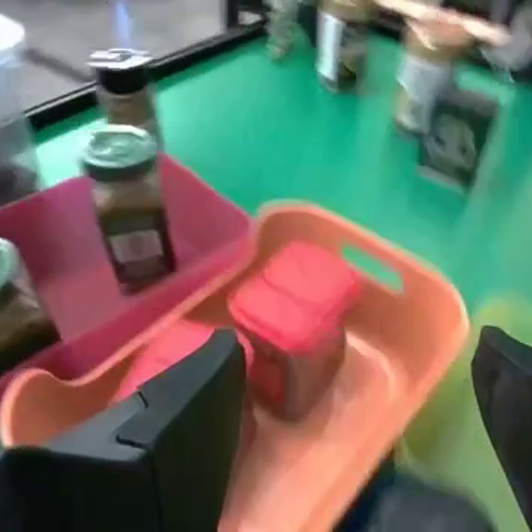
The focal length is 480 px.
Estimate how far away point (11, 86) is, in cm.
30.4
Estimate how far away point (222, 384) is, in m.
0.085
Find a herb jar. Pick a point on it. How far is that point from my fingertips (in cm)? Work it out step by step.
Where the fingertips would meet: at (357, 354), depth ≈ 11.0 cm
Herb jar: at (346, 76), depth ≈ 57.4 cm
Forward = object depth - fingertip depth = 57.4 - 11.0 = 46.4 cm
Right of the fingertips ≈ 3.0 cm
Down from the fingertips ≈ -25.3 cm
Distance = √(forward² + right² + down²) = √(46.4² + 3.0² + (-25.3)²) = 52.9 cm
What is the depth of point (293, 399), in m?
0.268
